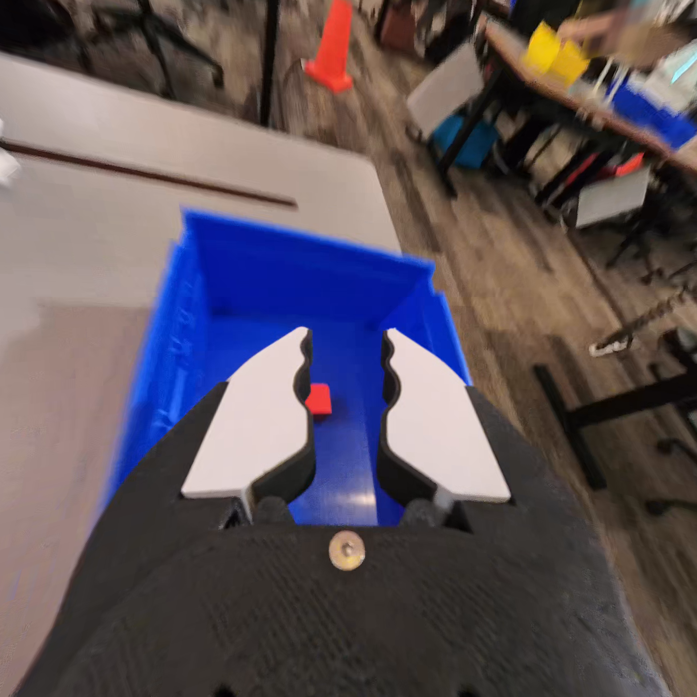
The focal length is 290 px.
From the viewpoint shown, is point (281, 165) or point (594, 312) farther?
point (594, 312)

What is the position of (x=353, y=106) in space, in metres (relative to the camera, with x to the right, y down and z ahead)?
(0.037, -1.823, 2.207)

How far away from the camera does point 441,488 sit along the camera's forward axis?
65mm

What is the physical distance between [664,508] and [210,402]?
1898 mm

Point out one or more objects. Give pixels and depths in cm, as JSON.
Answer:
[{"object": "desk", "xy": [94, 226], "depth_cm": 29.1}, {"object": "blue box", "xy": [301, 264], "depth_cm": 25.9}]

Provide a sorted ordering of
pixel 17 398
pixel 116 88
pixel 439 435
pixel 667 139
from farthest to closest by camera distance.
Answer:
pixel 667 139, pixel 116 88, pixel 17 398, pixel 439 435

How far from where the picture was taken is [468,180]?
2266 millimetres

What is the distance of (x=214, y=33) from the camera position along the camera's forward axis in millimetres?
2014

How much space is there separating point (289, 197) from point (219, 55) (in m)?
2.375

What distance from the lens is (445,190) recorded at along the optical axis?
2.069 m

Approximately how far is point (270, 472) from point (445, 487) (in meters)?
0.039

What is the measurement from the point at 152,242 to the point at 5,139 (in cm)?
18.5

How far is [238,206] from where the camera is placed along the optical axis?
1.216 feet

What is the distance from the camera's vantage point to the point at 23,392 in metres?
0.211

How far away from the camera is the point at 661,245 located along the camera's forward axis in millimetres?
2923

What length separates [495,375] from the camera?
135.4cm

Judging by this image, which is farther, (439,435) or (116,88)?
(116,88)

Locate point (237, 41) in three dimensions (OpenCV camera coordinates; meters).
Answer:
(-0.785, -2.174, 2.071)
